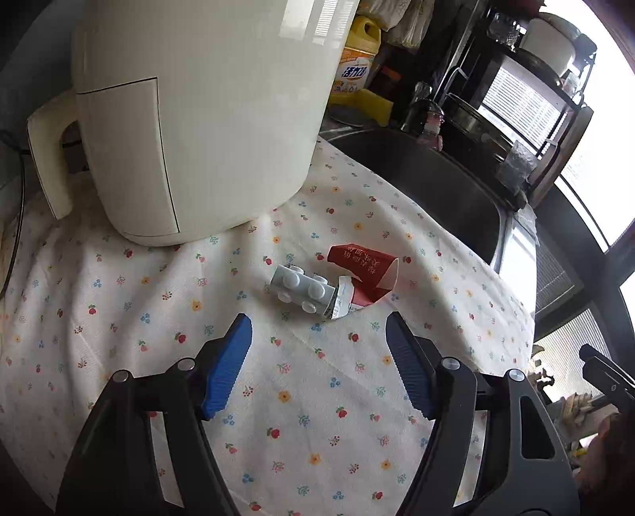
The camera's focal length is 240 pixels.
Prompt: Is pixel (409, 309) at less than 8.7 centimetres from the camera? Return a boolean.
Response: false

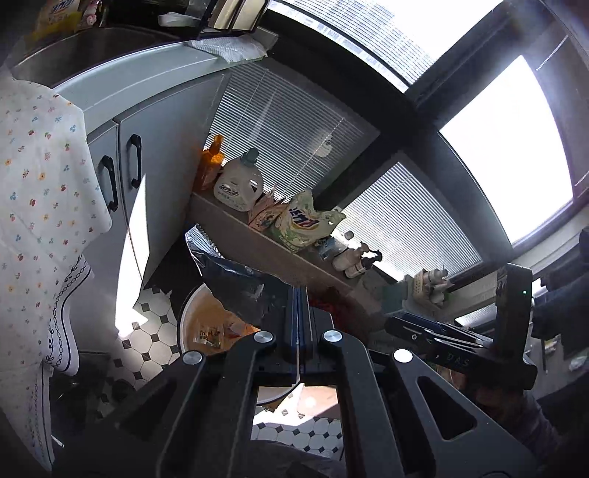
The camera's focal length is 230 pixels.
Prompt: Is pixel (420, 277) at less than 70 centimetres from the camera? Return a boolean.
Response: false

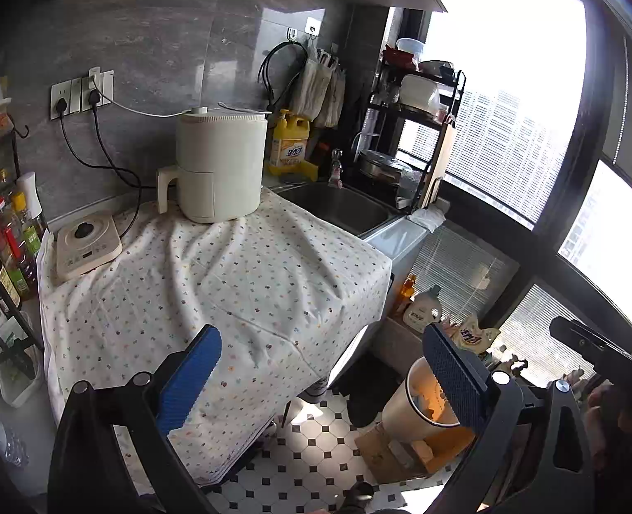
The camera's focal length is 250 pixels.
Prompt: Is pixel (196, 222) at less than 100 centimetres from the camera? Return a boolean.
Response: true

